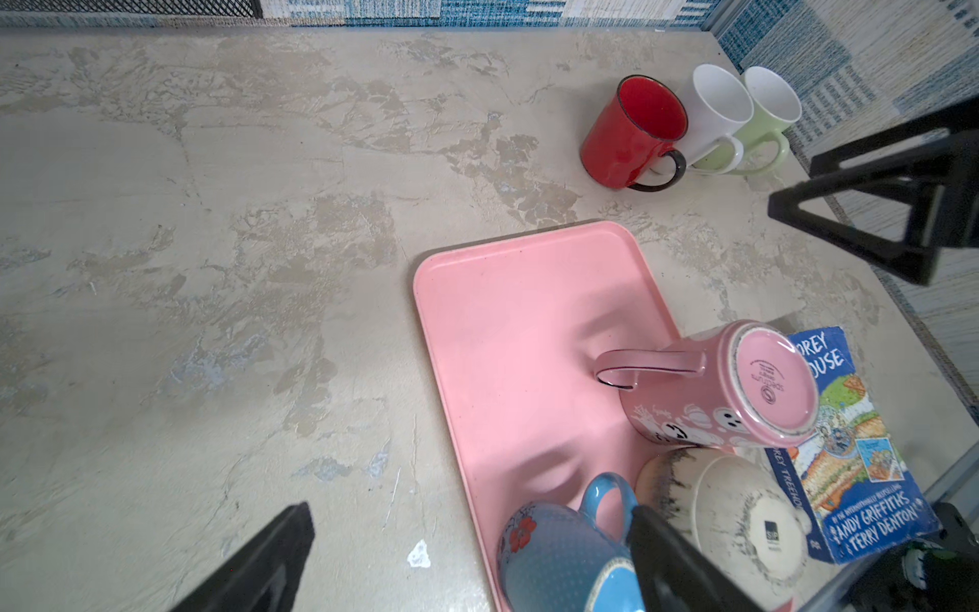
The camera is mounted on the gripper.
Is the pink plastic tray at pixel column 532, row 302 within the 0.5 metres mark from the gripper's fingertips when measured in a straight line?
yep
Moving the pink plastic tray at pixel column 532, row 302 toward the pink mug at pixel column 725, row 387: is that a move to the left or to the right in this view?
right
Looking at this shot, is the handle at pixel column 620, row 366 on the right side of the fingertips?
yep
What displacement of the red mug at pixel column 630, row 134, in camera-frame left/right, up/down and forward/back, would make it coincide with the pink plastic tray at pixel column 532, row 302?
left: 0.109 metres, down: 0.168 metres, back: 0.014 metres
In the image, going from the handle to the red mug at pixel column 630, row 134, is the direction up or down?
up
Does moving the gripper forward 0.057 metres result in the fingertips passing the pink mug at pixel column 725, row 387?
nope
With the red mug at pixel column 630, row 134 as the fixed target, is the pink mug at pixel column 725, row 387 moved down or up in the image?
up
